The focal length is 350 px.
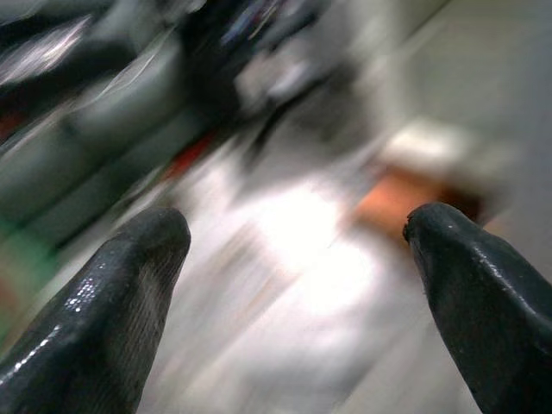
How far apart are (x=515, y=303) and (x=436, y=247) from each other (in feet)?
0.082

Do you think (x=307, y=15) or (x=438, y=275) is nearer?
(x=438, y=275)

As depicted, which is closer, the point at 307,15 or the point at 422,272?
the point at 422,272

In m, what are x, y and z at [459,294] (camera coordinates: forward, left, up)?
(0.075, -0.040, -0.020)

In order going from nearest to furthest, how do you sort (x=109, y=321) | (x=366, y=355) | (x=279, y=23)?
(x=109, y=321) < (x=366, y=355) < (x=279, y=23)

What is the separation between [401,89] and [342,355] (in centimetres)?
61.4

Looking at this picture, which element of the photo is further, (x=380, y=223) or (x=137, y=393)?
(x=380, y=223)

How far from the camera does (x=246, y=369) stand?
2.731 ft

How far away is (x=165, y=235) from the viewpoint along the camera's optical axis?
84 millimetres

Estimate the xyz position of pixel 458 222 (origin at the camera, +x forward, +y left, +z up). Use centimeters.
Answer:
(8.3, -4.4, -0.5)

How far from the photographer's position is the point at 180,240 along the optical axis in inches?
3.72

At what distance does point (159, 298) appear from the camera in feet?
0.263

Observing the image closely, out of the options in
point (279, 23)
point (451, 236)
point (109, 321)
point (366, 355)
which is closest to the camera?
point (109, 321)

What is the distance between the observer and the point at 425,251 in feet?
0.296

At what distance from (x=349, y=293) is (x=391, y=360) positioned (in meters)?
0.175

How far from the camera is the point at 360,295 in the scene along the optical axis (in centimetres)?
85.5

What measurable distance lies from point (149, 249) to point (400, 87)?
31.13 inches

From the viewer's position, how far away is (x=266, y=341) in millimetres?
860

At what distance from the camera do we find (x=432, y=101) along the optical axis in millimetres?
789

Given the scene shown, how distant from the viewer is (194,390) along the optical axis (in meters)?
0.838

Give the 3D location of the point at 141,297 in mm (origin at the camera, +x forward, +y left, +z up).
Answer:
(68, 26, -19)

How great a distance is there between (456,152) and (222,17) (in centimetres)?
72.5

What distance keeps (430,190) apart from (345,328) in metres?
0.395
